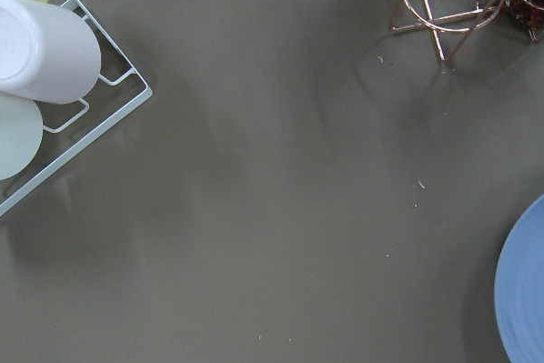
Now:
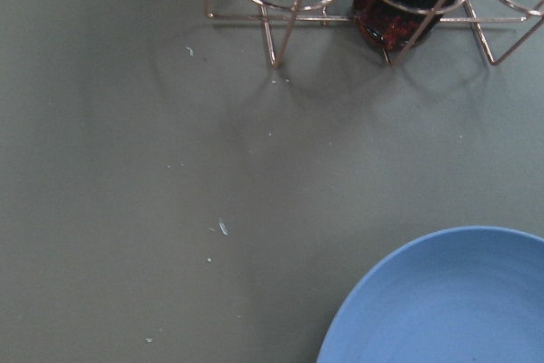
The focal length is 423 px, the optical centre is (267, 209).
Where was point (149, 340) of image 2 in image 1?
[387, 255]
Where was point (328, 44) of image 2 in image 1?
[482, 32]
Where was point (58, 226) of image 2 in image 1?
[320, 194]
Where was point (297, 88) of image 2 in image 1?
[462, 74]
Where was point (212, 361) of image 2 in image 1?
[425, 267]
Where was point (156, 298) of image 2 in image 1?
[385, 232]
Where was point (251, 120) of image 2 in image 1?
[431, 105]
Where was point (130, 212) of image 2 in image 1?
[361, 180]
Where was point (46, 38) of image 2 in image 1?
[285, 68]
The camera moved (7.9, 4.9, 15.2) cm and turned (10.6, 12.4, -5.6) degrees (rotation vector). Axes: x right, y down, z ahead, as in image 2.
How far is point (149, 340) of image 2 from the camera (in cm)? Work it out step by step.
Match in image 1: (387, 255)
Lens distortion: small
With the camera's turn undone = (387, 255) rotated by (-10.6, -12.4, 5.6) degrees = (286, 341)
Parallax in x = 286 - 149 = 137 px
Pixels from centre = 286 - 267 = 19 px
Depth = (focal length × move right - pixels from centre × move ahead) / parallax = (423 × 7.9 - 19 × 15.2) / 137 = (3341.7 - 288.8) / 137 = 3052.9 / 137 = 22.3 cm
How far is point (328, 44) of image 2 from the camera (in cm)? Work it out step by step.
Match in image 1: (482, 32)
Lens distortion: small
With the camera's turn undone = (482, 32) rotated by (-10.6, -12.4, 5.6) degrees = (379, 143)
Parallax in y = 143 - 44 = 99 px
Pixels from centre = 143 - 209 = -66 px
Depth = (focal length × move down - pixels from centre × move ahead) / parallax = (423 × 4.9 - (-66) × 15.2) / 99 = (2072.7 - (-1003.2)) / 99 = 3075.9 / 99 = 31.1 cm
